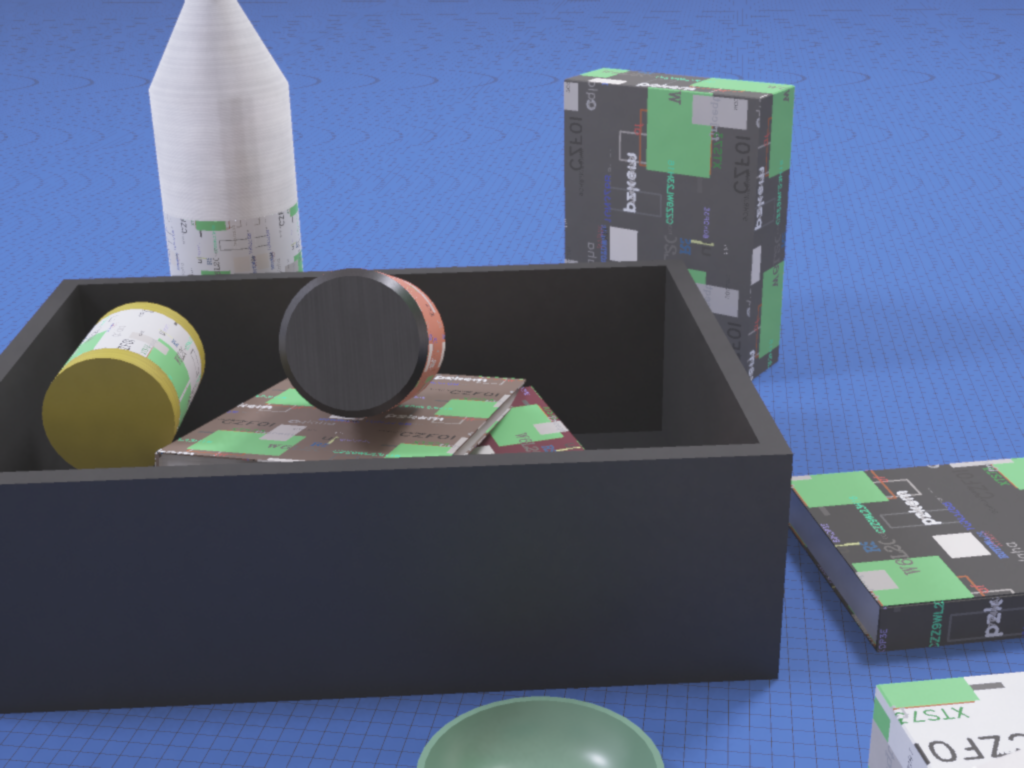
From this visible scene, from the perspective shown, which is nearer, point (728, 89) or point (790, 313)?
point (728, 89)

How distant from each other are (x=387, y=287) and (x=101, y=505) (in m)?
0.169

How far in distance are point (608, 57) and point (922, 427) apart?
1646 mm

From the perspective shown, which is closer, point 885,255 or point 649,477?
point 649,477

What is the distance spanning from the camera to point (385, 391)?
26.05 inches

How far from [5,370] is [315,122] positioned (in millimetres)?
1272

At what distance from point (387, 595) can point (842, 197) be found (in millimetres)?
1015

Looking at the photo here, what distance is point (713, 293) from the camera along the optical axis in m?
0.988

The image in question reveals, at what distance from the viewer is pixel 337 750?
609mm

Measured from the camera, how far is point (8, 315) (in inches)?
46.25

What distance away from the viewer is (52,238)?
1.399 metres

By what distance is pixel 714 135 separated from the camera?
0.946 m

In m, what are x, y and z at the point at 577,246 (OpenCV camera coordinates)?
(0.051, -0.106, 1.044)

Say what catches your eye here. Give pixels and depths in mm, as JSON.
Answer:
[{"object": "bottle", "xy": [124, 389], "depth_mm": 673}, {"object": "box", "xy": [685, 188], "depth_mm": 973}]

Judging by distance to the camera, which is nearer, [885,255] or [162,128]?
[162,128]

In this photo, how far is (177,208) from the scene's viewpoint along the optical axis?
867mm

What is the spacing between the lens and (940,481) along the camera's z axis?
0.788 m

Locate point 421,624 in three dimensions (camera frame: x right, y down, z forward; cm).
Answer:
(-4.2, 11.2, 63.2)
